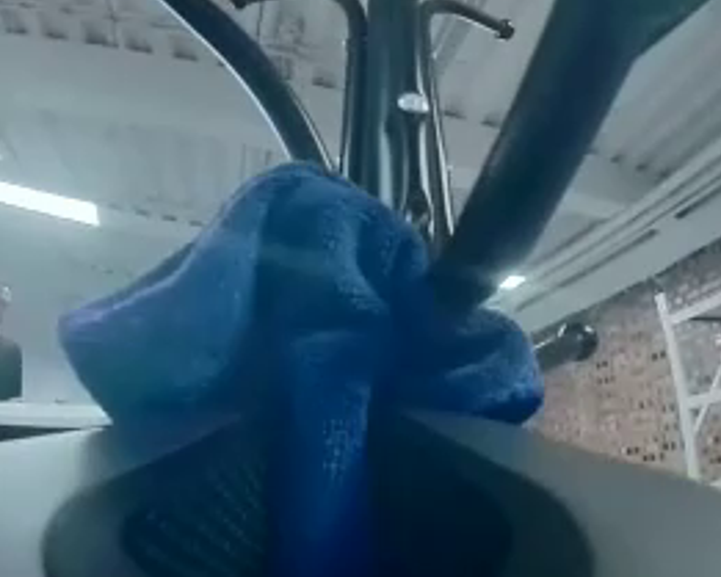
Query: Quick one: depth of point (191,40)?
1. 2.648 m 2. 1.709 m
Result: 2.
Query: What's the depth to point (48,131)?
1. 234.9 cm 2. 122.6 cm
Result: 1.
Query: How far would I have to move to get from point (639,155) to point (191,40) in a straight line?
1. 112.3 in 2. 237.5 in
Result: 1.
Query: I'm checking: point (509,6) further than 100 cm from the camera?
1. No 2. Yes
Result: 2.
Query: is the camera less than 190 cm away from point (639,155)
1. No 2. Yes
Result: 1.
